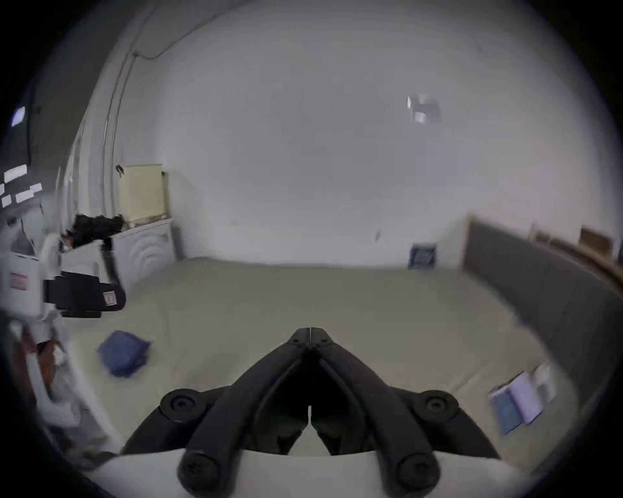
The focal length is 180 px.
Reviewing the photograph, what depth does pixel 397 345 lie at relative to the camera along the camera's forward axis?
1.520ft

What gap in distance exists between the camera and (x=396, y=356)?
16.67 inches

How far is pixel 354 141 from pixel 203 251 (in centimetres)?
139.4

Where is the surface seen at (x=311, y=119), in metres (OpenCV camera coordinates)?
(-0.003, -0.786, 0.934)

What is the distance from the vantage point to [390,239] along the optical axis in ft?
3.441

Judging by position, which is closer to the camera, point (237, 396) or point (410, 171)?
point (237, 396)

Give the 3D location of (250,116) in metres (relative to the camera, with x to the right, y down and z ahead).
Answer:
(-0.417, -0.904, 0.994)

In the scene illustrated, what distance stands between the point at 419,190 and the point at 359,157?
0.402m

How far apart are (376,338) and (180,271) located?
122.7 cm

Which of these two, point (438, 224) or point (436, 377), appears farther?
point (438, 224)

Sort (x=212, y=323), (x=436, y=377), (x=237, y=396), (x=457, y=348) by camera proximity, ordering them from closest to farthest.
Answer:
(x=237, y=396)
(x=436, y=377)
(x=457, y=348)
(x=212, y=323)

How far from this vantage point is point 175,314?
1.968ft

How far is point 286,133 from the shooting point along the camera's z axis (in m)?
0.990

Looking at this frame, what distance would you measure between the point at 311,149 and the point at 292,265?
2.377 feet

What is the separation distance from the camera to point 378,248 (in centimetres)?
108.0

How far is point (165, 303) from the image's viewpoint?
658mm

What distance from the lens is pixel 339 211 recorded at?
1.067m

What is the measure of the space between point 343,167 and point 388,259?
2.028 ft

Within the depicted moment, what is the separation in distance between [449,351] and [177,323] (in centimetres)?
92.9

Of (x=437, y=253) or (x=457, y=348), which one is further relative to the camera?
(x=437, y=253)

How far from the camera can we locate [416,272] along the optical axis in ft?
3.086

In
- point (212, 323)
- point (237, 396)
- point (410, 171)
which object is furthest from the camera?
point (410, 171)

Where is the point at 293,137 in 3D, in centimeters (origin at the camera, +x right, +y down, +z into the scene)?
(-11.2, -68.4, 99.2)
